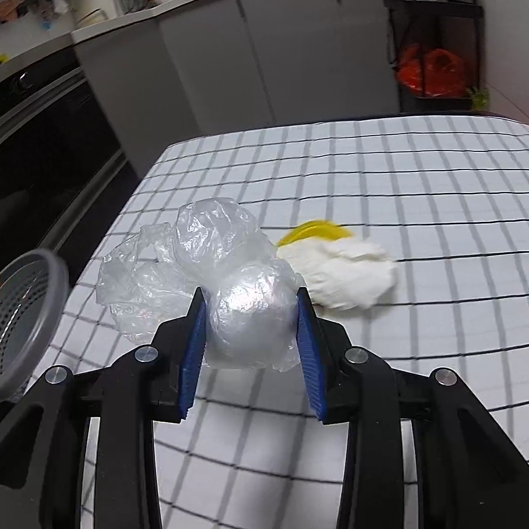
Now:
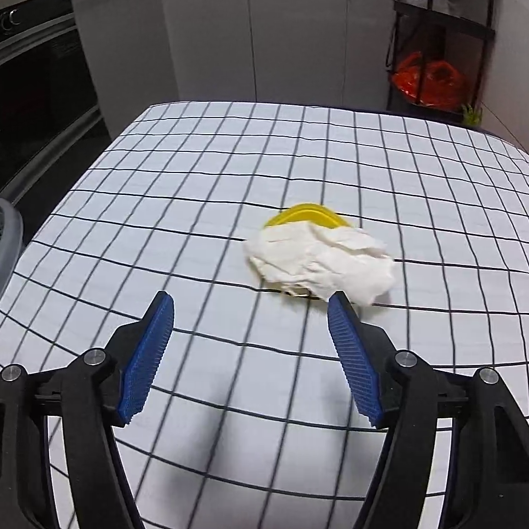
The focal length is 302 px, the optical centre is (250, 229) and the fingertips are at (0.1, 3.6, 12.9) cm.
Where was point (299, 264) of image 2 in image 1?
[304, 277]
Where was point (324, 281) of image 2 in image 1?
[326, 289]
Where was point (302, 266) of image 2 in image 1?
[307, 279]
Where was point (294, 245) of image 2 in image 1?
[299, 261]
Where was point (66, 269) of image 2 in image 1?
[110, 305]
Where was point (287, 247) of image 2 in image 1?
[294, 263]
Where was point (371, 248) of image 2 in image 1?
[368, 253]
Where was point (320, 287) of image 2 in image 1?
[324, 295]
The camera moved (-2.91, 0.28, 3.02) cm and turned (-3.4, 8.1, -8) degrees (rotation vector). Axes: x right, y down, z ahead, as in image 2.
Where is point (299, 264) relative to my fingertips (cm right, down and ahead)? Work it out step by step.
Match in image 1: (304, 277)
Lens distortion: small
With the camera's turn undone = (304, 277) rotated by (3.4, -8.1, 8) degrees = (255, 262)
Disparity in x = 255 - 299 = -44 px
Pixels from centre = 255 - 250 = 5 px
Depth = (focal length * move right - pixels from centre * move ahead) / disparity = (302 * (-2.91) - 5 * 3.02) / (-44) = (-878.82 - 15.1) / (-44) = -893.92 / (-44) = 20.3 cm
Right of the camera = (x - centre x) * depth / focal length = (299 - 250) * 20.3 / 302 = 3.3 cm
Down from the camera = (y - centre y) * depth / focal length = (264 - 229) * 20.3 / 302 = 2.4 cm
Offset = (right, down, depth) - fingertips = (3.3, 2.4, 20.3) - (0.1, 3.6, 12.9) = (3.2, -1.2, 7.4) cm
Is that point where the fingertips would close? no
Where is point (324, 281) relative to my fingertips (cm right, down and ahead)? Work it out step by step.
Match in image 1: (326, 289)
Lens distortion: small
With the camera's turn undone = (326, 289) rotated by (3.4, -8.1, 8) degrees = (274, 276)
Disparity in x = 274 - 324 = -50 px
Pixels from centre = 274 - 250 = 24 px
Depth = (focal length * move right - pixels from centre * move ahead) / disparity = (302 * (-2.91) - 24 * 3.02) / (-50) = (-878.82 - 72.48) / (-50) = -951.3 / (-50) = 19.0 cm
Right of the camera ~ 4.8 cm
Down from the camera ~ 3.4 cm
Offset = (right, down, depth) - fingertips = (4.8, 3.4, 19.0) - (0.1, 3.6, 12.9) = (4.7, -0.2, 6.1) cm
Is that point where the fingertips would close? no
